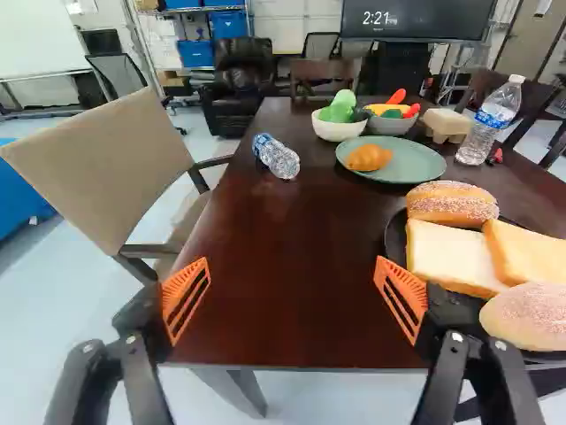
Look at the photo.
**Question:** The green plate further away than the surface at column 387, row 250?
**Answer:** yes

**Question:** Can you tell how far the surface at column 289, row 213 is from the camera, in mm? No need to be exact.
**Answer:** 375 mm

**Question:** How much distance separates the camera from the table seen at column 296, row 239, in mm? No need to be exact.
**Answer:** 327 mm

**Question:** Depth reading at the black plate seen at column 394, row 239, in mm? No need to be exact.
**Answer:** 320 mm

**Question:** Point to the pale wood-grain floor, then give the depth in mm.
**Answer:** not found

